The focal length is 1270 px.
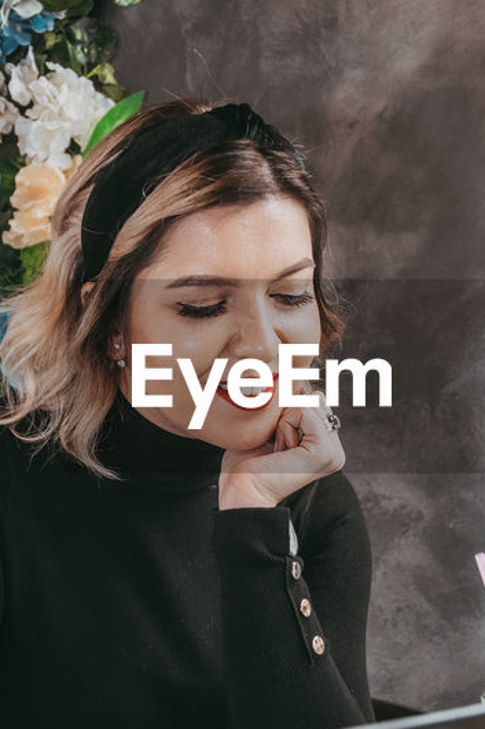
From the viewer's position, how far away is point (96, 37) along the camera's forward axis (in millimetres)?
2128

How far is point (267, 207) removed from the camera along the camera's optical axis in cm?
156

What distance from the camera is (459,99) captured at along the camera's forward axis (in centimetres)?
211

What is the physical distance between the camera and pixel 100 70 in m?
2.11

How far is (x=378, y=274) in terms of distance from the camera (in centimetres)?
210

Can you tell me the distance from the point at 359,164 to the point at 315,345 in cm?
60

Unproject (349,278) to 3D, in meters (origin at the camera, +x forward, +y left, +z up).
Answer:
(2.11, -0.18, 0.14)

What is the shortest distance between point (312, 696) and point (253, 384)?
37cm

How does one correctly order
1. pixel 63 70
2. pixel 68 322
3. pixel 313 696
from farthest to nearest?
pixel 63 70 → pixel 68 322 → pixel 313 696

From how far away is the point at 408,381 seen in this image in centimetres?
210

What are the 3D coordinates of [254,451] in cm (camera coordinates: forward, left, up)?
(159, -2, -11)

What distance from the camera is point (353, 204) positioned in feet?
6.94

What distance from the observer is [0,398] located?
1633 millimetres

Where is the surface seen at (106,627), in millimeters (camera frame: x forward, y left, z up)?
(1483, 159, -307)

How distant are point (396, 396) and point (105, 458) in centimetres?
68

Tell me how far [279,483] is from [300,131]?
2.68 ft

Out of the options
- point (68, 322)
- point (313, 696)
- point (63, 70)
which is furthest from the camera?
point (63, 70)

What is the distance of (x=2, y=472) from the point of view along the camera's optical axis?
4.89 ft

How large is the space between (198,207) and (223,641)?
0.51 m

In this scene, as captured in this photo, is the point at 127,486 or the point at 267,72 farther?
the point at 267,72

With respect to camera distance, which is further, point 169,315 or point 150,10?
point 150,10

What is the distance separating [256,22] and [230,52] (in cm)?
7
